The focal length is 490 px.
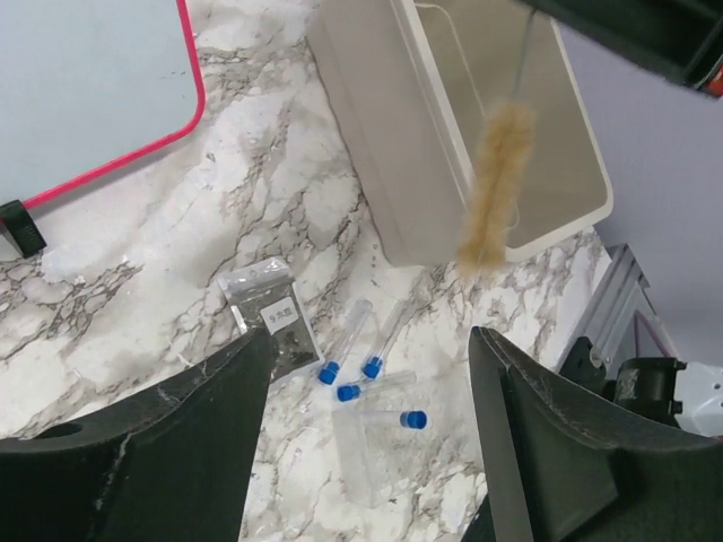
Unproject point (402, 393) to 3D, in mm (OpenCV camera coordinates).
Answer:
(39, 115, 456)

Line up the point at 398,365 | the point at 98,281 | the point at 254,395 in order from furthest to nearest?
the point at 398,365 → the point at 98,281 → the point at 254,395

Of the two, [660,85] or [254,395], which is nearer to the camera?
[254,395]

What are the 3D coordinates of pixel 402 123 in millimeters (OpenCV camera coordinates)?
(33, -115, 384)

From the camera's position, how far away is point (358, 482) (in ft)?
1.347

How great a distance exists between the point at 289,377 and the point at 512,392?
12.38 inches

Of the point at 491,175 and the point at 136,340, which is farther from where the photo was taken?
the point at 136,340

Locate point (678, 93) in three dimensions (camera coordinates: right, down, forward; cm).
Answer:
(39.7, -22.3, 58.3)

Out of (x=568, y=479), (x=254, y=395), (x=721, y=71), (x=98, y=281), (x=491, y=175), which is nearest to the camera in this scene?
(x=568, y=479)

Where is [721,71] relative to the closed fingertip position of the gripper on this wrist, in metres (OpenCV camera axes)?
(0.134, -0.097, 0.028)

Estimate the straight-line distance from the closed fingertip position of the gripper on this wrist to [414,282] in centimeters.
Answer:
34.5

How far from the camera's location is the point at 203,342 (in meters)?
0.363

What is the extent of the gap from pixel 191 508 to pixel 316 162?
38.8 cm

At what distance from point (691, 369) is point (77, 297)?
21.46 inches

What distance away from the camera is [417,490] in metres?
0.445

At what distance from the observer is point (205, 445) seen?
9.5 cm

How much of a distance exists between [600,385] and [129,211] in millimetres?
584

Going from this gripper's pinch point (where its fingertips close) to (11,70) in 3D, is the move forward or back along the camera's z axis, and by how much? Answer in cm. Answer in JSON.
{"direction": "forward", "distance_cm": 10.4}

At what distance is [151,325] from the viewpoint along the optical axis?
34.5 centimetres

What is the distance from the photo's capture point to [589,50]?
2.029 ft

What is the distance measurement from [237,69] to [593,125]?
1.650 ft

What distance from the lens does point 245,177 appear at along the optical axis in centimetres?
40.6

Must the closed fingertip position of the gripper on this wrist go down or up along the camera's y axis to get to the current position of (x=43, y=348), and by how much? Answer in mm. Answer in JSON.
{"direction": "down", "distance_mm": 26}

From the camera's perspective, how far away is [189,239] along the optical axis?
1.215ft

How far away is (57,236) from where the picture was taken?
0.323 meters
